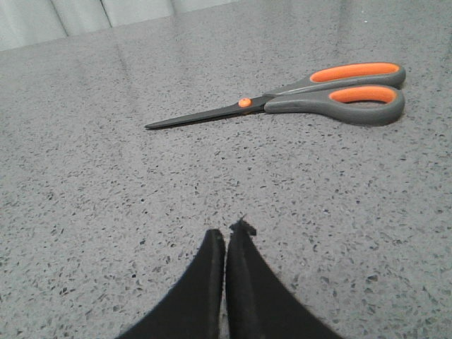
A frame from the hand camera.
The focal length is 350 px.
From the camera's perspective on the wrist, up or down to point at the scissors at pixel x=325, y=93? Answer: up
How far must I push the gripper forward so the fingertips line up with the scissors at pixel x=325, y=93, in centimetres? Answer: 16.3 centimetres
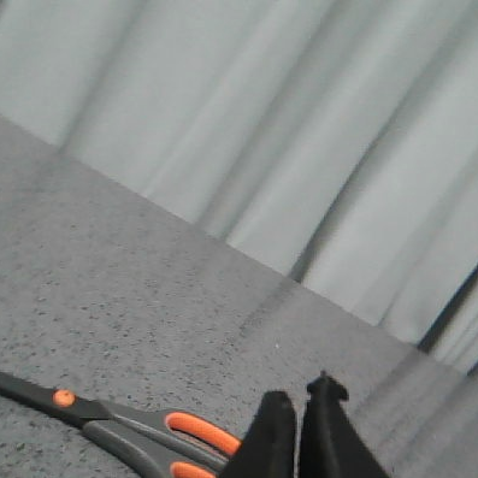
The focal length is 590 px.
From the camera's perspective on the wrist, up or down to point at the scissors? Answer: down
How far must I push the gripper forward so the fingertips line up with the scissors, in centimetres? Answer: 15.6 centimetres
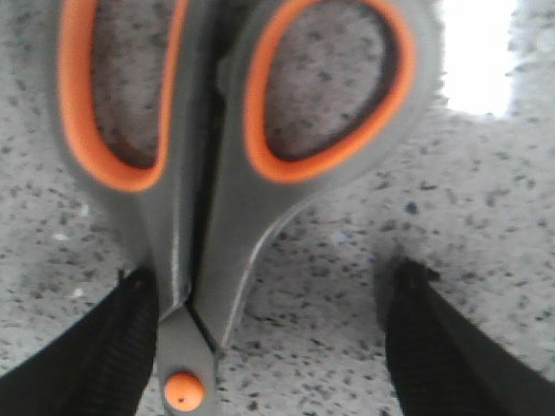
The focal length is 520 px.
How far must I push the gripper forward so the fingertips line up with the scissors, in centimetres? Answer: 1.2 centimetres
